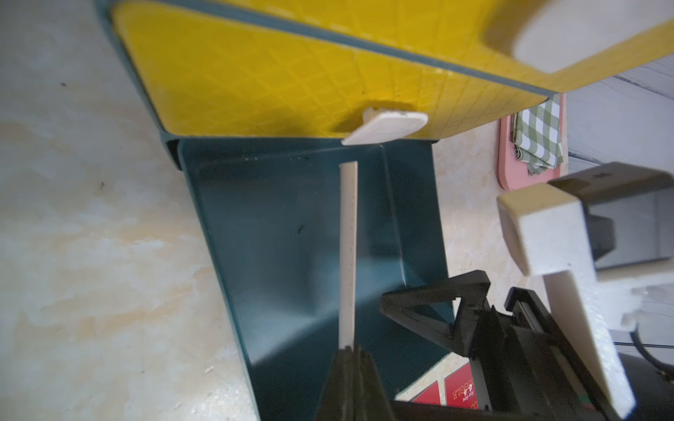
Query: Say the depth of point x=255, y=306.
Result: roughly 18.5 centimeters
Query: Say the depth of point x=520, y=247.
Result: roughly 8.9 centimeters
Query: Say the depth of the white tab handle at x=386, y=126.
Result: roughly 11.2 centimeters
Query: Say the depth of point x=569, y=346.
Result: roughly 11.4 centimeters
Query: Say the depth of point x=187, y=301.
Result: roughly 16.6 centimeters
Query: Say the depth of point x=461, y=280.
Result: roughly 16.6 centimeters
